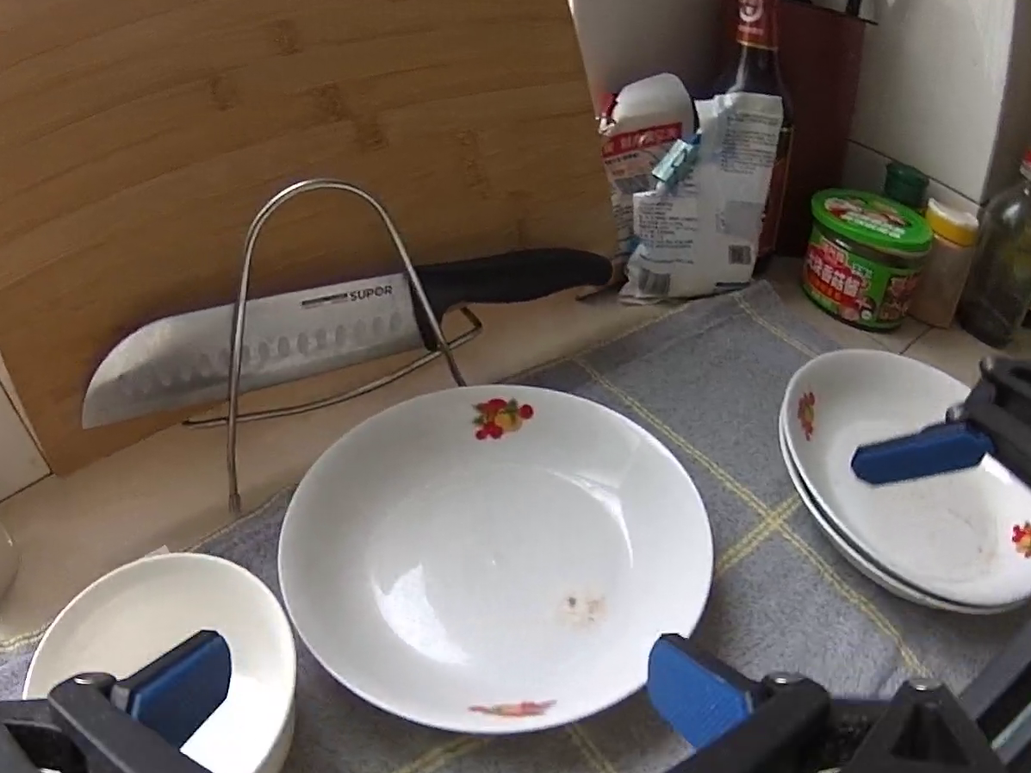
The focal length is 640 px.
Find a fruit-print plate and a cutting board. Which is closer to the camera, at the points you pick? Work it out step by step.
Fruit-print plate: at (488, 557), depth ≈ 28.5 cm
Cutting board: at (125, 90), depth ≈ 22.2 cm
Comparison: 22.2 < 28.5
Answer: cutting board
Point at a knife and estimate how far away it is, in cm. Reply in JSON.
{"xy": [172, 363], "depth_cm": 27.4}
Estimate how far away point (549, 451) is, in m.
0.32
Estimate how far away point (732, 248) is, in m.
0.40
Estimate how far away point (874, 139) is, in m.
0.41
